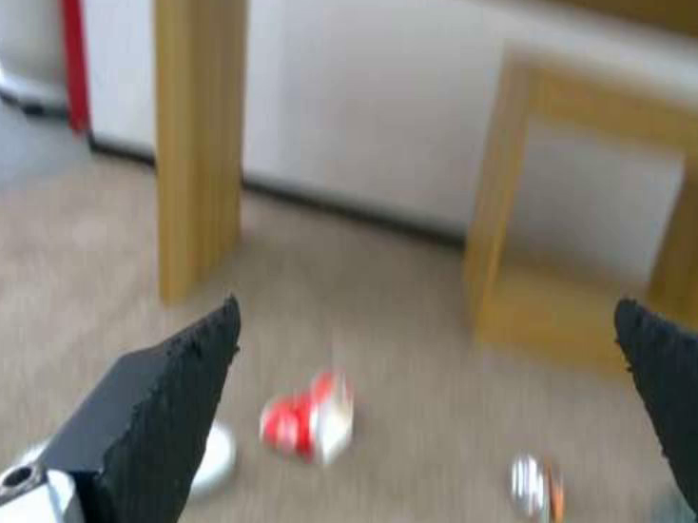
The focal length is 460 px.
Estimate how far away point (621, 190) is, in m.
1.367
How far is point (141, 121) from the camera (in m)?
1.400
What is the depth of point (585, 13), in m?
1.002
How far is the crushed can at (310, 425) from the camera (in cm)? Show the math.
Real size ≈ 13.3 cm
Edges: (273, 447), (352, 402)
Size in the image = √((352 - 273)² + (447 - 402)²) = 91 px
Distance from the camera = focal length · real size / size in the image = 460 · 13.3 / 91 = 67.2 cm
